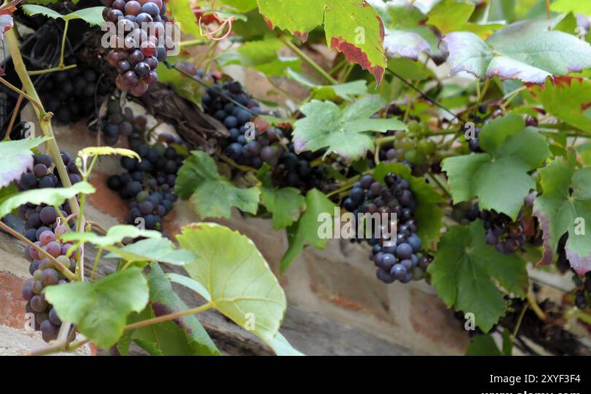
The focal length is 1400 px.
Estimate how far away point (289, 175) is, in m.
1.596
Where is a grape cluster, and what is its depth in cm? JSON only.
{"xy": [48, 241], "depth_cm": 125.8}
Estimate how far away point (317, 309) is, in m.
1.648
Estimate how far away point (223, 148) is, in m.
1.594
